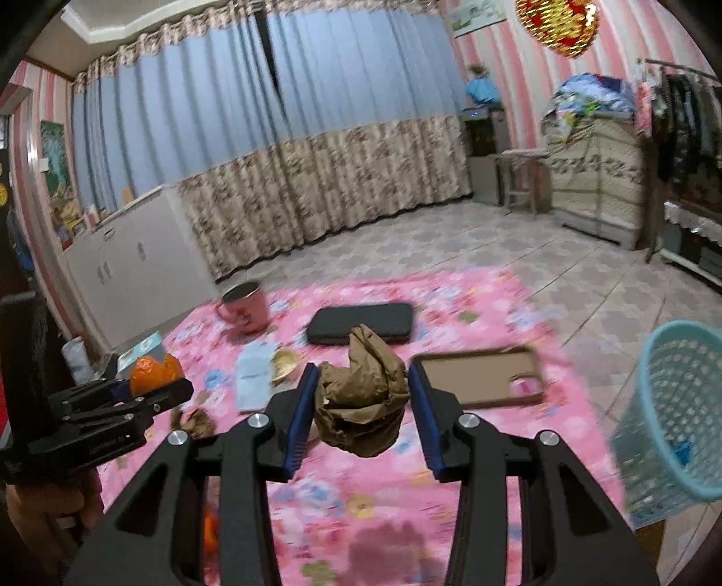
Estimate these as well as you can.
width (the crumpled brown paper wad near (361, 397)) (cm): 4
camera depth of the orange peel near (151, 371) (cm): 15
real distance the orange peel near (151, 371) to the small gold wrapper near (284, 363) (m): 0.20
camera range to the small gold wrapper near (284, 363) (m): 0.34
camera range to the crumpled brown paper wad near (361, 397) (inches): 4
